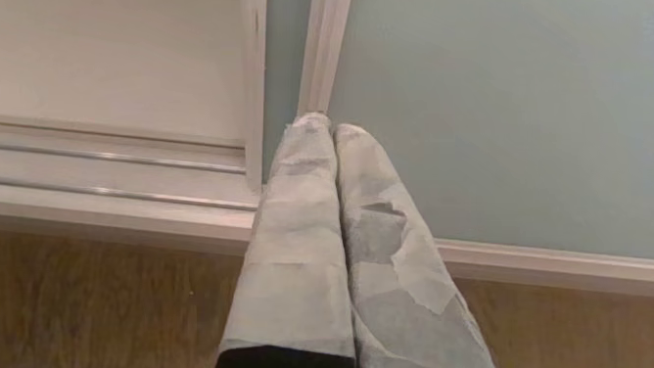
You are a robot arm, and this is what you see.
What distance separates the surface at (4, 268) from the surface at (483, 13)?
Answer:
60.1 cm
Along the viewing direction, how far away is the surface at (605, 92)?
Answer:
39.7 cm
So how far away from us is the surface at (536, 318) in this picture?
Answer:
76.3 cm
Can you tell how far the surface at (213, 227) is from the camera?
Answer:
67.5 cm
